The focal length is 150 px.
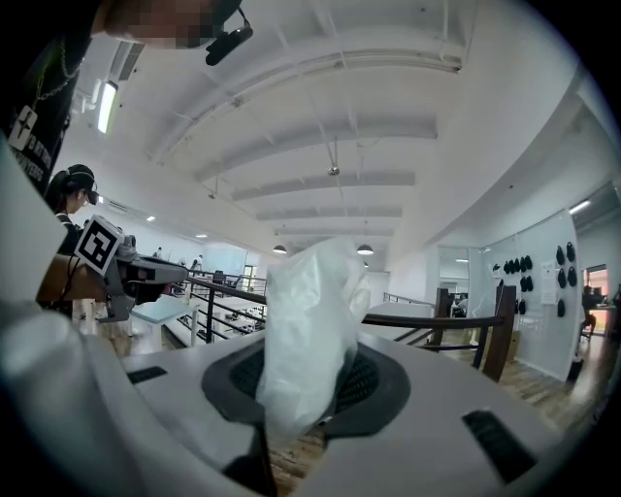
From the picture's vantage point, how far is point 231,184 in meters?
3.719

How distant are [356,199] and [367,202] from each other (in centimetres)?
38.4

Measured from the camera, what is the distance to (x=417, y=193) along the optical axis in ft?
9.173

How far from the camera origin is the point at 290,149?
2340 mm

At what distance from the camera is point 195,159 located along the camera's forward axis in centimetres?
264.1

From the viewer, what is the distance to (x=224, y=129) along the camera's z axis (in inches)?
78.77

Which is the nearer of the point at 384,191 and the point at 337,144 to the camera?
the point at 337,144

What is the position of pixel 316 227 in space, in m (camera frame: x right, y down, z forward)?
(0.223, -0.965, 6.190)

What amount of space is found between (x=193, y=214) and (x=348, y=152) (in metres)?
5.143

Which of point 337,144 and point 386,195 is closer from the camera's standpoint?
point 337,144

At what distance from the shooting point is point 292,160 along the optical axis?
291.0cm

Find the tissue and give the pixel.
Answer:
[309, 321]

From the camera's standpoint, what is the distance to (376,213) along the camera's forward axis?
4456 mm

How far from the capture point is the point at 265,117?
1.858 meters

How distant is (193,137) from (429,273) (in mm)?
5813

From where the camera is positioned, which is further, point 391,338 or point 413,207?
point 413,207

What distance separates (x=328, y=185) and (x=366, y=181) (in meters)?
0.938

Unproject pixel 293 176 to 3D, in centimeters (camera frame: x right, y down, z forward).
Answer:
(-45.4, -186.7, 344.7)
